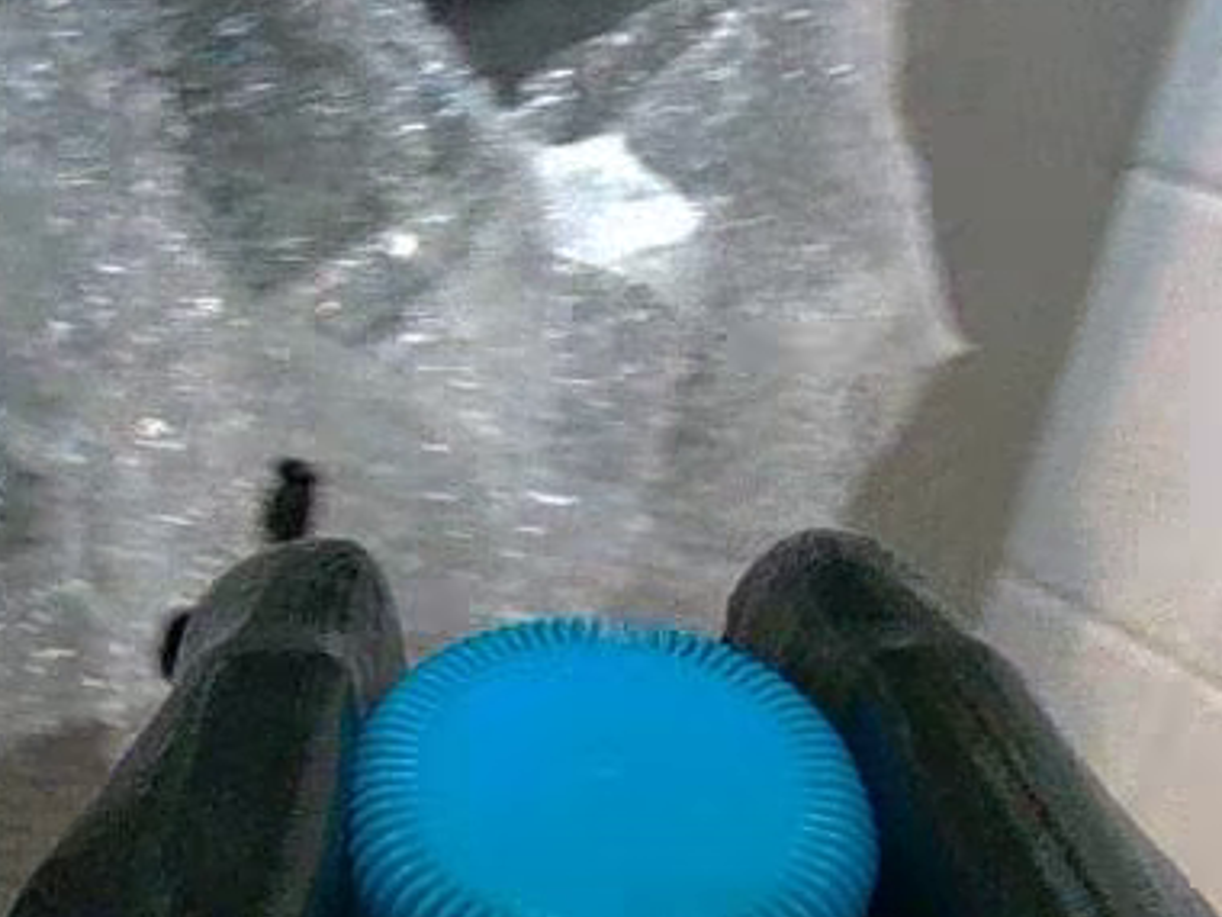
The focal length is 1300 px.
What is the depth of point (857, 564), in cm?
8.8
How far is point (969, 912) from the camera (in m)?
0.061
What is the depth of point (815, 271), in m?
0.359
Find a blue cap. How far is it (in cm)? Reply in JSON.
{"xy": [615, 841], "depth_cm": 6.8}
